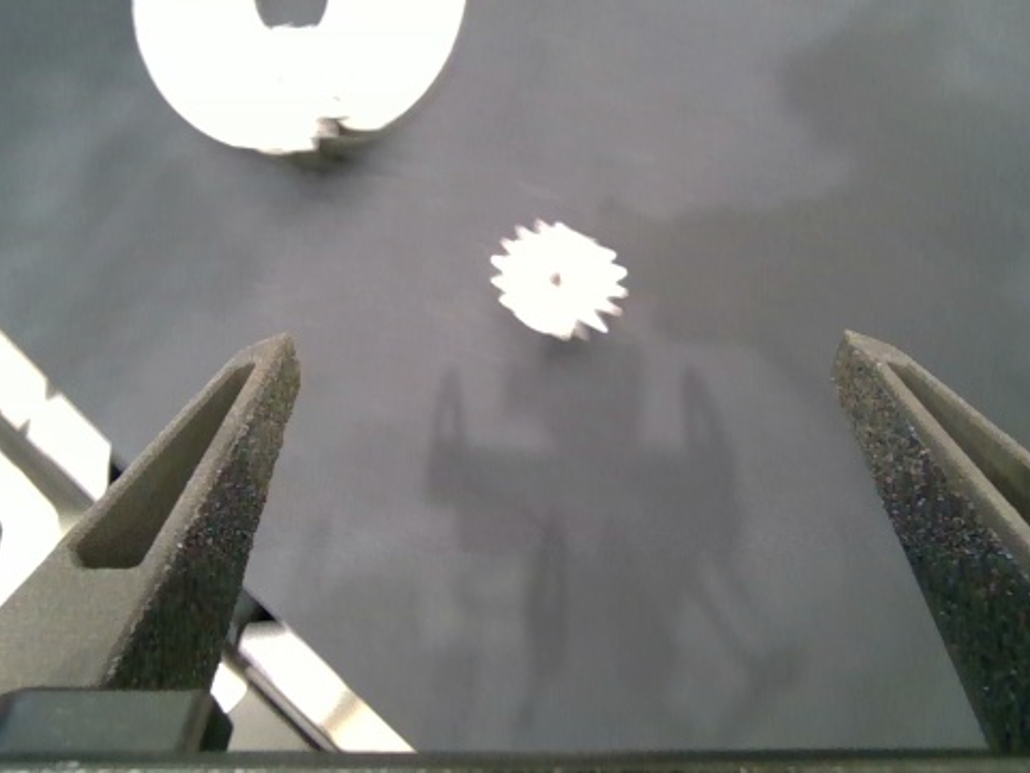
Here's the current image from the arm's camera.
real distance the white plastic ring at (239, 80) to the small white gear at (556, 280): 170 mm
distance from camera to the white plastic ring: 307 mm
